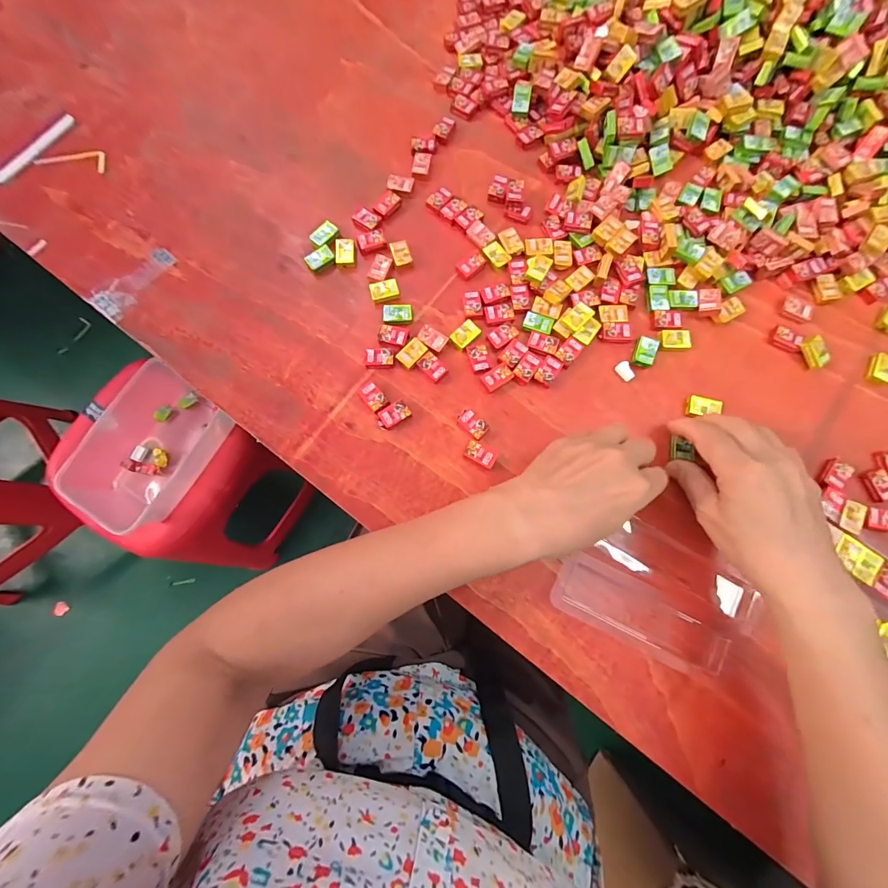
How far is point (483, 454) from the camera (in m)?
0.324
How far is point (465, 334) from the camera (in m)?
0.344
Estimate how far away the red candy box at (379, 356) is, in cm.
34.5
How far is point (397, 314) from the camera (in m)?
0.347
